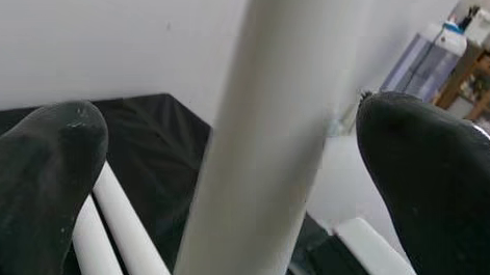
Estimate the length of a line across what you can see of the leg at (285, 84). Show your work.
True size ≈ 2.4 cm
Opposite edges: (231, 68), (339, 100)
Apparent size = √((339 − 231)² + (100 − 68)²) = 113 px
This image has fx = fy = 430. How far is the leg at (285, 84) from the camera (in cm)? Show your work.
Depth = focal length × true size / apparent size = 430 × 2.4 / 113 = 9.1 cm
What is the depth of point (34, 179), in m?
0.068
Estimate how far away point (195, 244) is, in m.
0.102
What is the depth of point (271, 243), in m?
0.098
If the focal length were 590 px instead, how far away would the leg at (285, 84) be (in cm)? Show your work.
Depth = focal length × true size / apparent size = 590 × 2.4 / 113 = 12.5 cm
